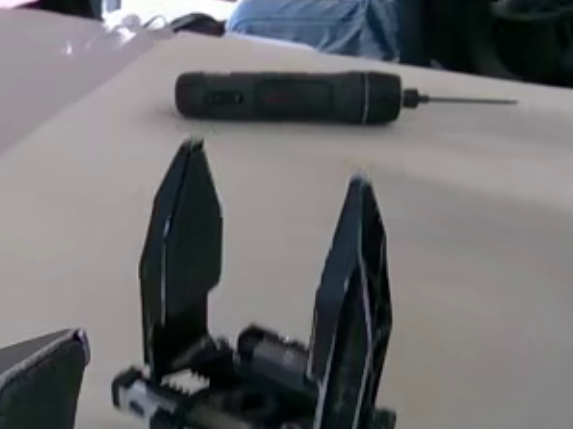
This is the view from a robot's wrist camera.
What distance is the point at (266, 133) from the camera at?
57.1cm.
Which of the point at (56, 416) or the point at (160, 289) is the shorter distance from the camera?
The point at (56, 416).
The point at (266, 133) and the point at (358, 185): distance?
38.4cm.
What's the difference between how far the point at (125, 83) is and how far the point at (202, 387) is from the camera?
38.0cm.
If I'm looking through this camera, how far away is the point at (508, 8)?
44.6cm.
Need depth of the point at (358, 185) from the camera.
19.1cm.
